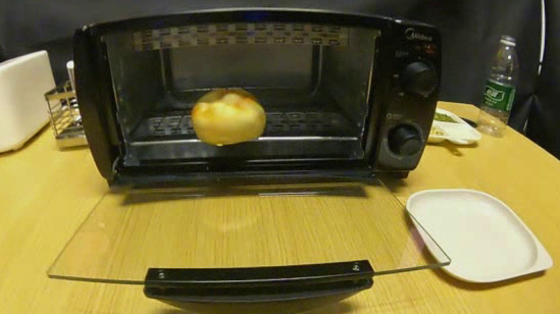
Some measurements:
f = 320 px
- Find the white toaster and give the pixel.
= (5, 100)
- Can you tell how far the black electric oven at (415, 44) is from the camera in mm?
= 224
- Find the empty white plate and give the pixel.
= (475, 236)
